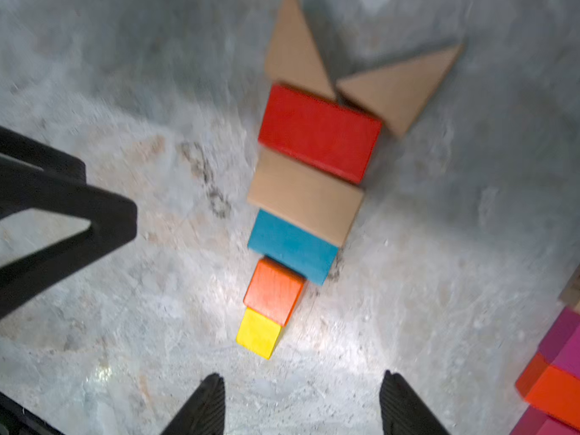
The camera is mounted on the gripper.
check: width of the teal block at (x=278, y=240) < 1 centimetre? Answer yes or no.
no

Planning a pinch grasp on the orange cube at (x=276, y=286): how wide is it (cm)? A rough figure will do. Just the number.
3

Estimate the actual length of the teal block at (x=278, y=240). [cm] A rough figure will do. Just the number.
5

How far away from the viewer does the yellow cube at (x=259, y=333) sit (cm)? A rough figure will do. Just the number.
18

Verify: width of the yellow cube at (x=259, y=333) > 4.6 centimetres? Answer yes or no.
no

